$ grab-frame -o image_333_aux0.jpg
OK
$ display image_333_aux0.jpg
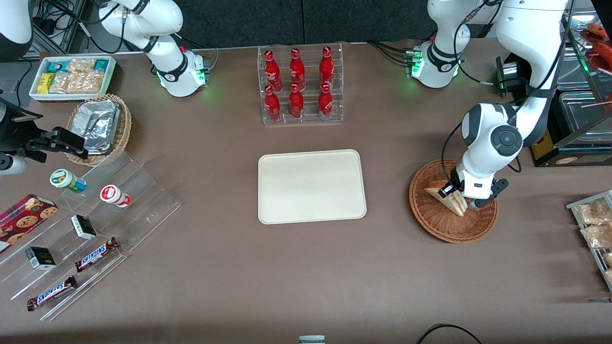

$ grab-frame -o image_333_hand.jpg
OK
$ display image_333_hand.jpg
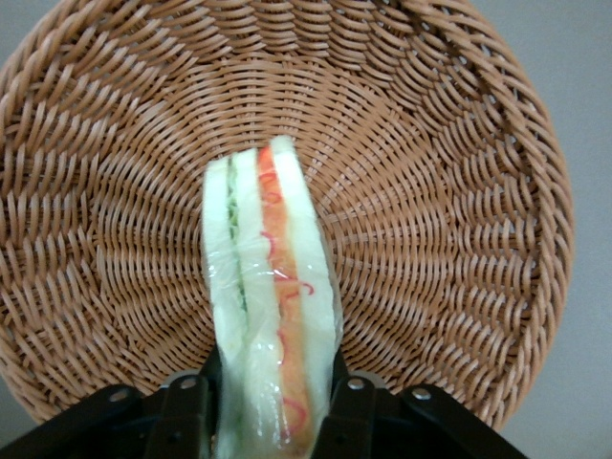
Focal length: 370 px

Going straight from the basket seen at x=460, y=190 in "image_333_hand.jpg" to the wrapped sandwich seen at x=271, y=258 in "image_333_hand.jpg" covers 123 millimetres.
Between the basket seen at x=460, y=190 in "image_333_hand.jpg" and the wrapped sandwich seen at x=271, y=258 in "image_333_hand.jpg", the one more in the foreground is the wrapped sandwich.
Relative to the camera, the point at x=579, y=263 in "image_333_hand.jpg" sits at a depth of 234 millimetres.
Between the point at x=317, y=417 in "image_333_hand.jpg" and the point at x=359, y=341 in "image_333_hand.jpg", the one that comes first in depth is the point at x=317, y=417 in "image_333_hand.jpg".
